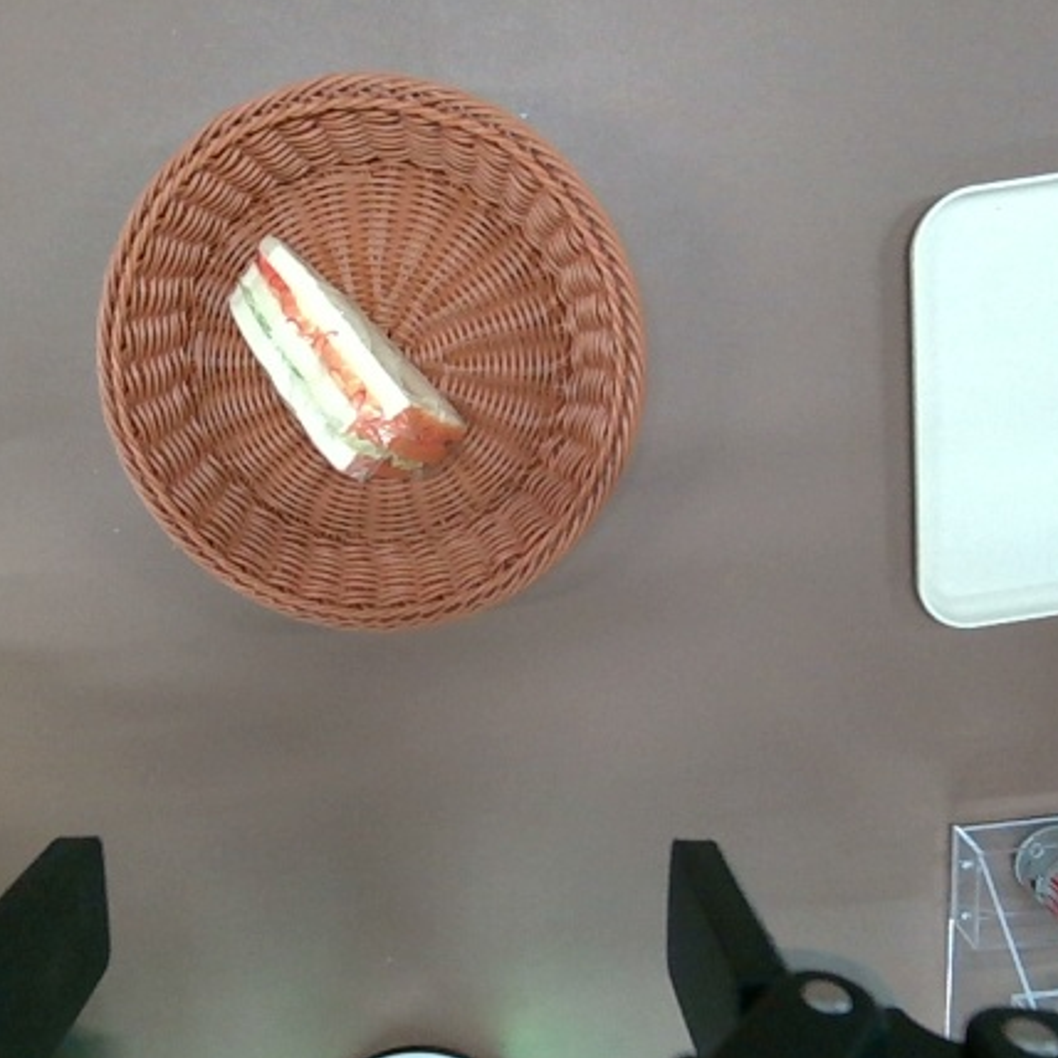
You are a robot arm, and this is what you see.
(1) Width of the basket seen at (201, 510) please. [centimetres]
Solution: 29 cm.
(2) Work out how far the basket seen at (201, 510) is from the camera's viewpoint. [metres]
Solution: 0.55 m.
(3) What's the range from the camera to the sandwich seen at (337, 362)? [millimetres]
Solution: 462 mm.
